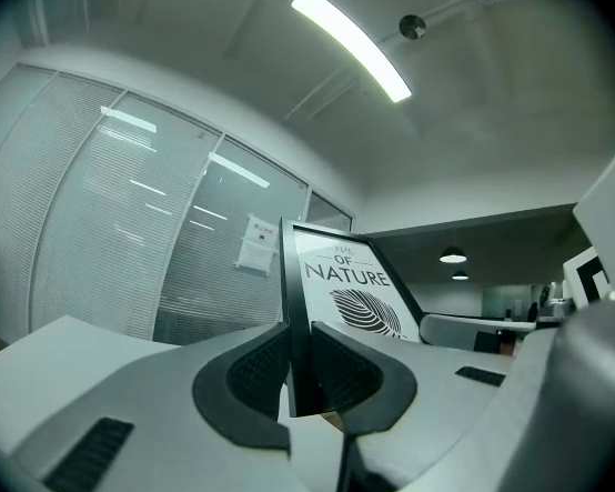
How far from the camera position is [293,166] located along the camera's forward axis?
2112 millimetres

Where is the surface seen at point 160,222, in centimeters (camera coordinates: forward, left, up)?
(110.8, 122.4, 19.4)

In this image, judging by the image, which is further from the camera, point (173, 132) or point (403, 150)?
point (403, 150)

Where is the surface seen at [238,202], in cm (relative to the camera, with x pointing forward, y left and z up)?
(157.9, 69.8, 43.9)

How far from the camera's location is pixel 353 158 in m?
3.080

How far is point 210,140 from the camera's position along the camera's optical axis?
4.577 feet

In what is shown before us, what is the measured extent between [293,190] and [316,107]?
153.1cm

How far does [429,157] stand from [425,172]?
1.092 ft

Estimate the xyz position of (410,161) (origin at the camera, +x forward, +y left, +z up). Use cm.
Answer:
(258.3, -186.3, 151.3)

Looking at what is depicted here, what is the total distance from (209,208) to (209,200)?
7.6cm

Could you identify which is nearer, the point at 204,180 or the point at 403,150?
the point at 204,180

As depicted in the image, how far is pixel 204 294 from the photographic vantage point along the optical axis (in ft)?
4.308

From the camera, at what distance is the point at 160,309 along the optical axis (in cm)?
105.5

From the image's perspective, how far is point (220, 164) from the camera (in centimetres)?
146.7

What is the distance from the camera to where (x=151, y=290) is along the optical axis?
1026 mm

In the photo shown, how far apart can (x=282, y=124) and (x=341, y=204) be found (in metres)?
1.516

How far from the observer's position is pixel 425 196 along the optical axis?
2.228 metres

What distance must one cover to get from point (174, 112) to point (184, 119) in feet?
0.455

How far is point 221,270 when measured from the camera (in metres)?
1.432

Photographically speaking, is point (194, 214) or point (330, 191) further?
point (330, 191)

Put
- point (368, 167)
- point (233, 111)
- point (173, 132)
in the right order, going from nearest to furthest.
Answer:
1. point (173, 132)
2. point (233, 111)
3. point (368, 167)

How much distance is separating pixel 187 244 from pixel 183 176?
63.9cm

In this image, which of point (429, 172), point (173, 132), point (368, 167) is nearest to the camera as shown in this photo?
point (173, 132)
